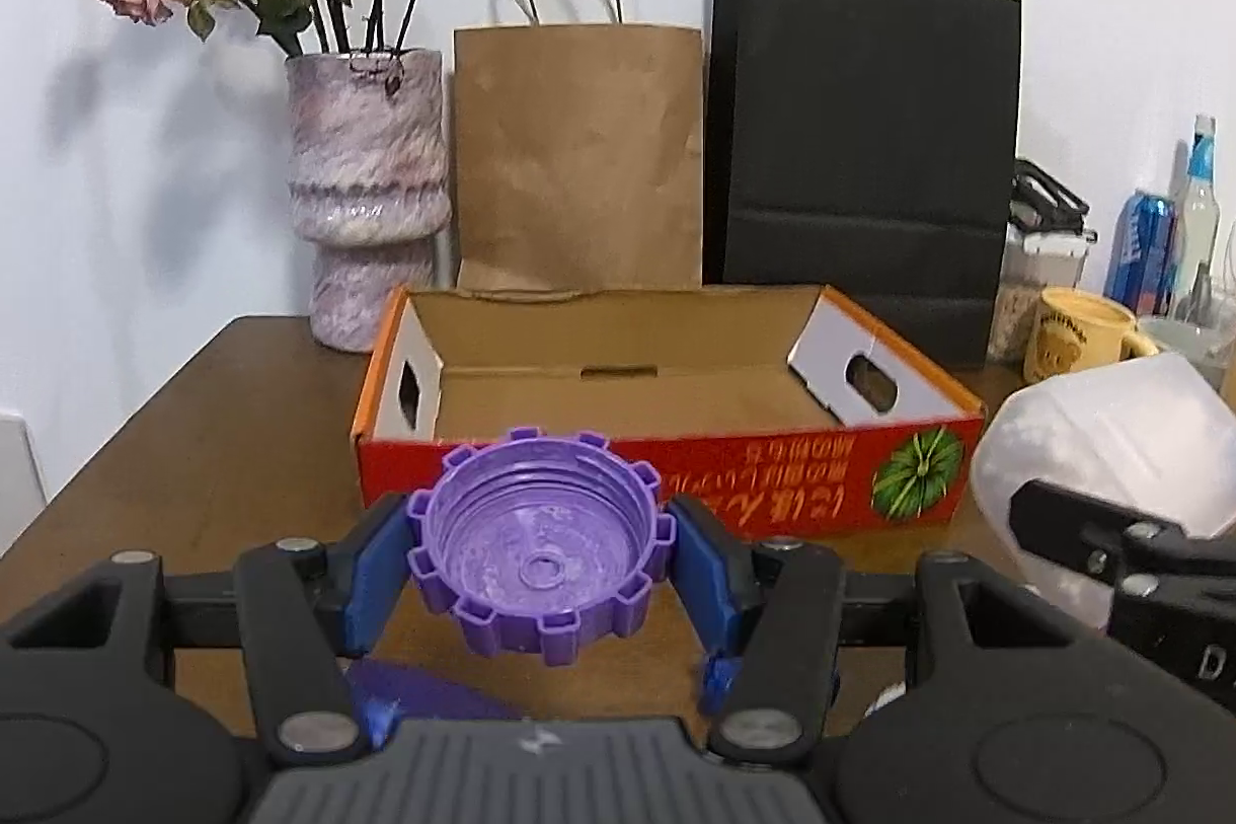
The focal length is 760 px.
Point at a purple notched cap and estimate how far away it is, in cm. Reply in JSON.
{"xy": [541, 549], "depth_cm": 14.8}
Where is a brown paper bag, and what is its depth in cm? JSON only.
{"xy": [576, 154], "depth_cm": 59.6}
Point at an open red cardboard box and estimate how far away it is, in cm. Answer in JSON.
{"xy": [750, 489], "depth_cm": 35.5}
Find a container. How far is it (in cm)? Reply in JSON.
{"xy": [1114, 470], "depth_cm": 13.9}
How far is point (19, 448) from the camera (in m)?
0.780
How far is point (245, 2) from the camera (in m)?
0.492
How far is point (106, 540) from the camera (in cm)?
35.0
